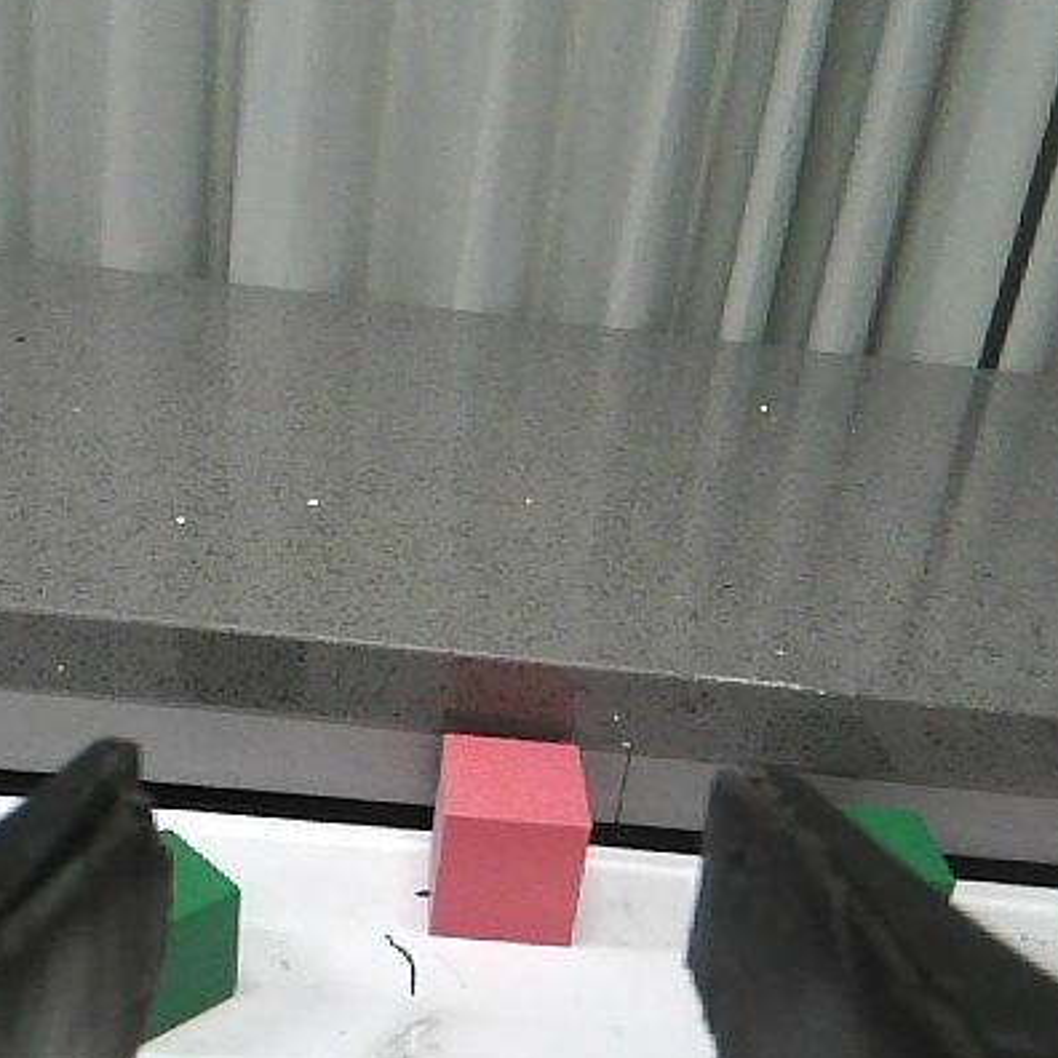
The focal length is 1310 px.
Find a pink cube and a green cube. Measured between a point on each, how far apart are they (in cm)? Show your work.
Pink cube: pixel (514, 824), depth ≈ 51.8 cm
Green cube: pixel (199, 976), depth ≈ 47.9 cm
Offset across the image ≈ 12.5 cm
Depth offset = 51.8 - 47.9 = 3.9 cm
Straight-line distance = √(offset across the image² + depth offset²) = √(12.5² + 3.9²) = 13.1 cm
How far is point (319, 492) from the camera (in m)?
0.718
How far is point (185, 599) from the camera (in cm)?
58.5
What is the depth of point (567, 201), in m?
1.147
